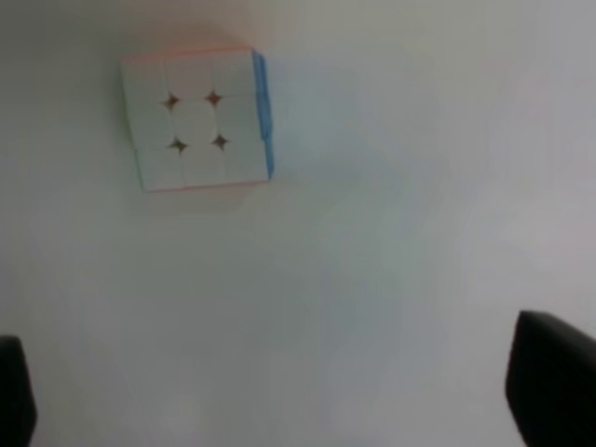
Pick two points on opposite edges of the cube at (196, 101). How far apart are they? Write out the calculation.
Actual size ~ 5.6 cm
Edge pixels: (192, 52), (205, 186)
Size in pixels = sqrt((205 - 192)**2 + (186 - 52)**2) = 135 px
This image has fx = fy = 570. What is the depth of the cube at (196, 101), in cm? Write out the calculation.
Distance = focal length * actual size / size in pixels = 570 * 5.6 / 135 = 23.6 cm
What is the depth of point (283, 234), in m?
0.303
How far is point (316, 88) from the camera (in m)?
0.287
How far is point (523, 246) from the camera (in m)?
0.304
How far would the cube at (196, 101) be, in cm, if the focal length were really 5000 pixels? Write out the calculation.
Distance = focal length * actual size / size in pixels = 5000 * 5.6 / 135 = 207.4 cm
